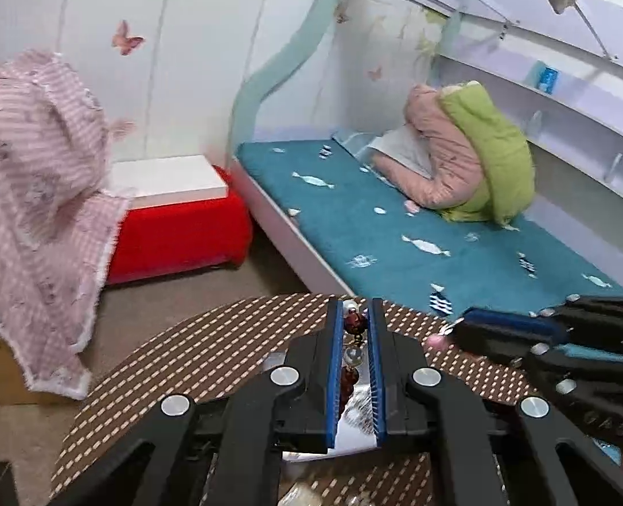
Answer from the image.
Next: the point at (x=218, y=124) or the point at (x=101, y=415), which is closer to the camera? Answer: The point at (x=101, y=415).
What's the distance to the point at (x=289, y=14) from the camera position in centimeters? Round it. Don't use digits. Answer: One hundred twenty-three centimetres.
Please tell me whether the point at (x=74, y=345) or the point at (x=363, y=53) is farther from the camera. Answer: The point at (x=363, y=53).
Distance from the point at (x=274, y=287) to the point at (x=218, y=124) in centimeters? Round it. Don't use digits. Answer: Seventy-three centimetres.
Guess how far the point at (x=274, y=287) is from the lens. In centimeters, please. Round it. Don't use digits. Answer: One hundred forty-seven centimetres.
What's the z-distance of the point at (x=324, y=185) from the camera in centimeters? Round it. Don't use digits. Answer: One hundred thirty-five centimetres.
